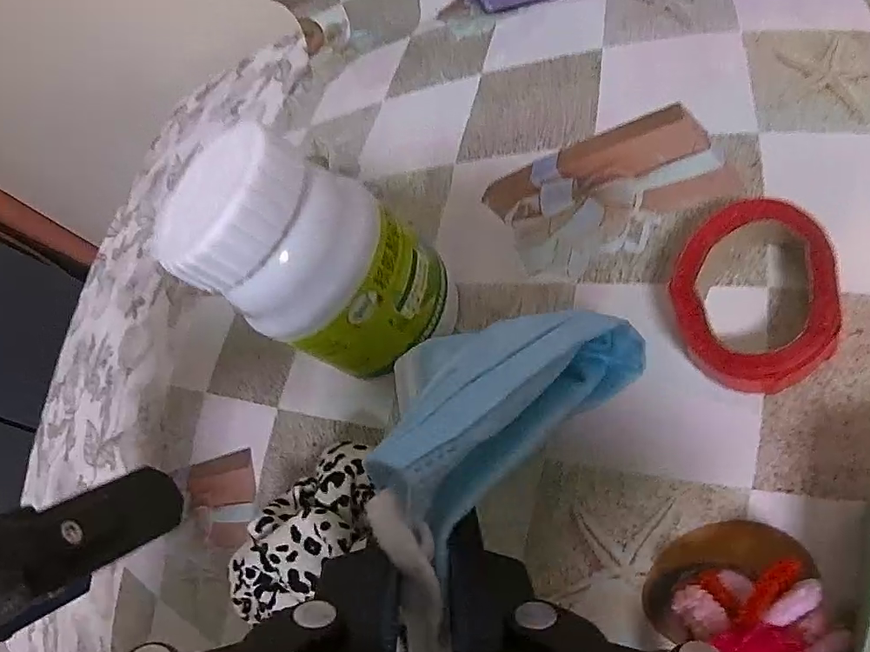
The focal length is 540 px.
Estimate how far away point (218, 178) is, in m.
0.134
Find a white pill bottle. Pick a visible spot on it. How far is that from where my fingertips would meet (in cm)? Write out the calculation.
Where the fingertips would meet: at (420, 517), depth ≈ 12.9 cm
White pill bottle: at (293, 242), depth ≈ 14.0 cm
Ahead = object depth - fingertip depth = 14.0 - 12.9 = 1.1 cm
Right of the fingertips ≈ -3.5 cm
Down from the fingertips ≈ -7.1 cm
Straight-line distance = √(ahead² + right² + down²) = √(1.1² + (-3.5)² + (-7.1)²) = 8.0 cm
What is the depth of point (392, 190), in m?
0.250
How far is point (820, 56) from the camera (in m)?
0.137
